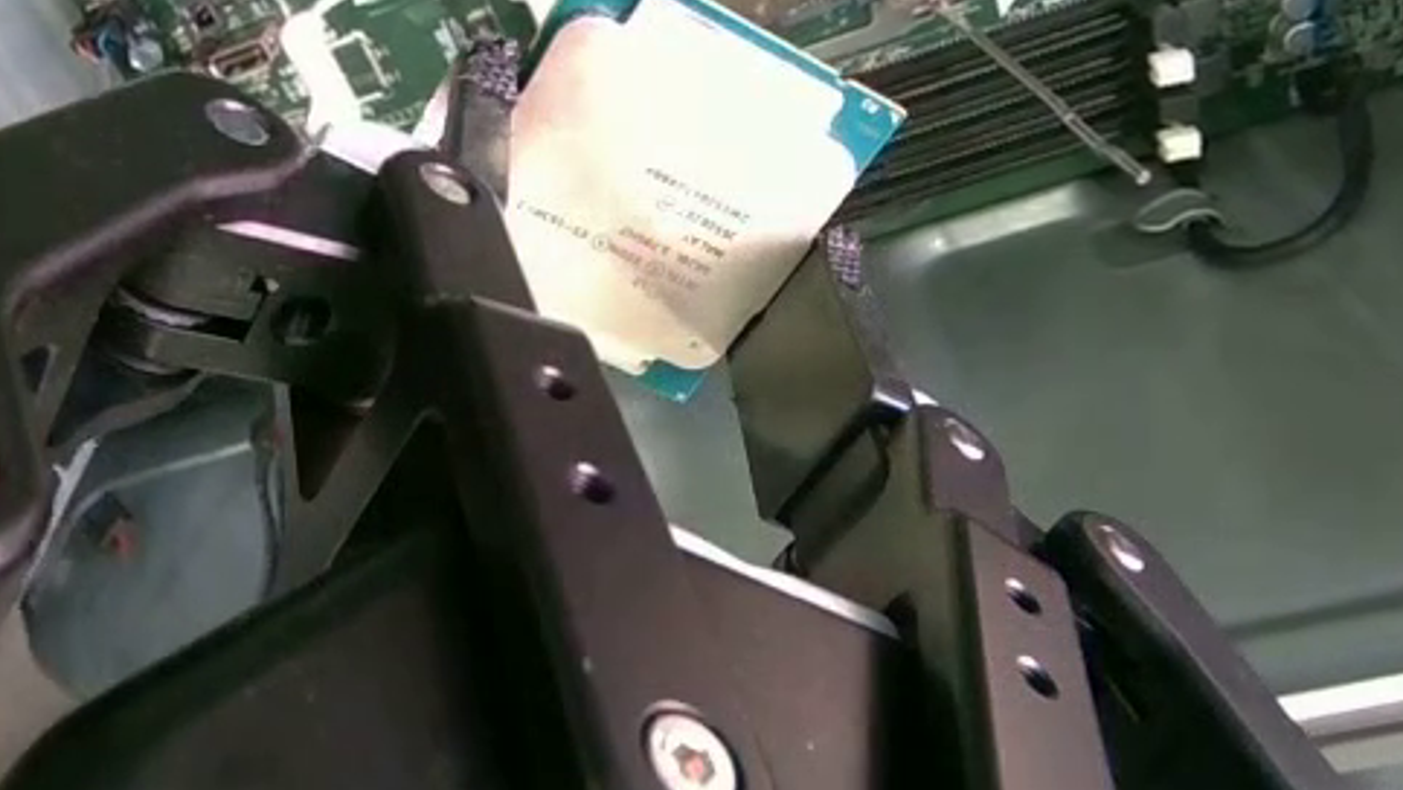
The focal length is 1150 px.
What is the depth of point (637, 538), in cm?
7.7
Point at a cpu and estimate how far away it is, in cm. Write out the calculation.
Position in the image: (692, 198)
Edges: (517, 99), (797, 259)
Apparent size = sqrt((797 - 517)**2 + (259 - 99)**2) = 322 px
Physical size ~ 4.3 cm
Depth = focal length * physical size / apparent size = 1150 * 4.3 / 322 = 15.4 cm
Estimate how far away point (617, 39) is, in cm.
13.6
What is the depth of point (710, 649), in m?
0.07
